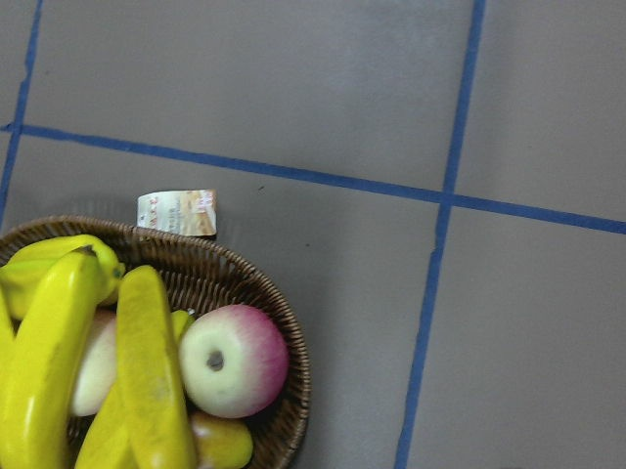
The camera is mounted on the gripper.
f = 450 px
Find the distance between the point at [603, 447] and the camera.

36.0 centimetres.

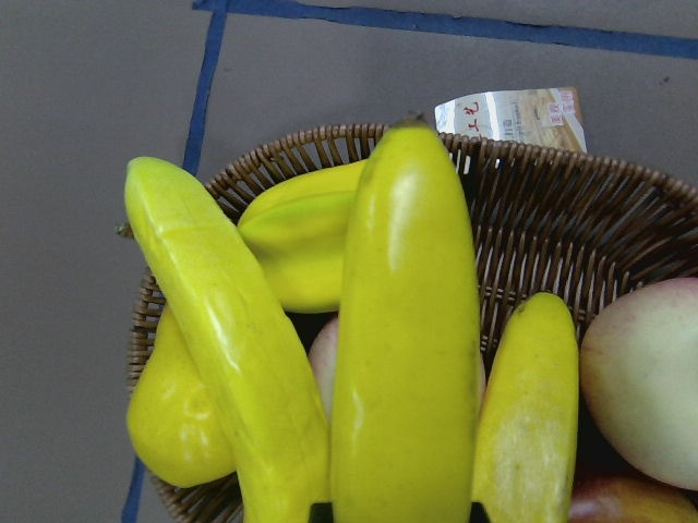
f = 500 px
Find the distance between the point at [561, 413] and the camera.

19.2 centimetres.

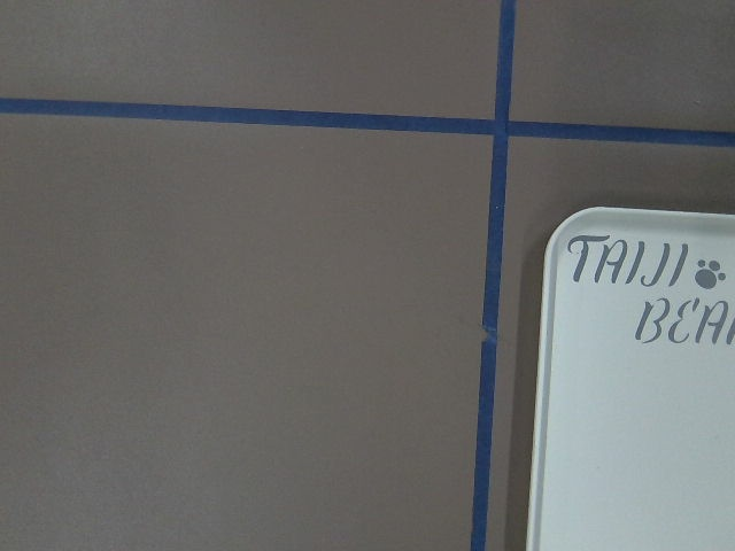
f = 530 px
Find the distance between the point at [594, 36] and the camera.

34.7 centimetres.

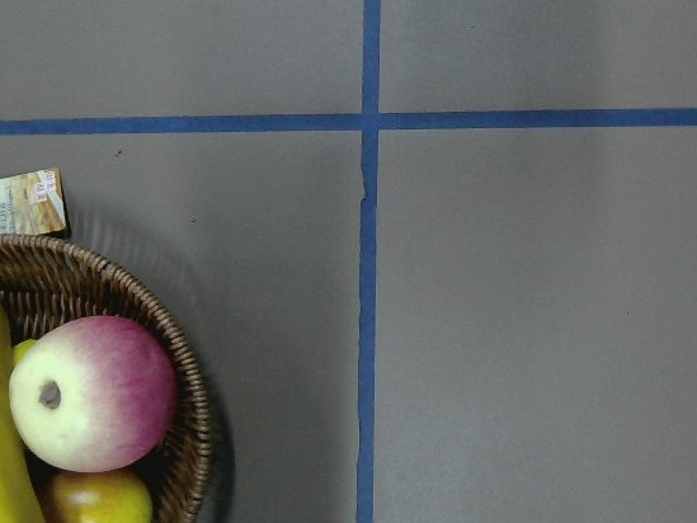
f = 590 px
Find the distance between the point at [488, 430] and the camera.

34.4 centimetres.

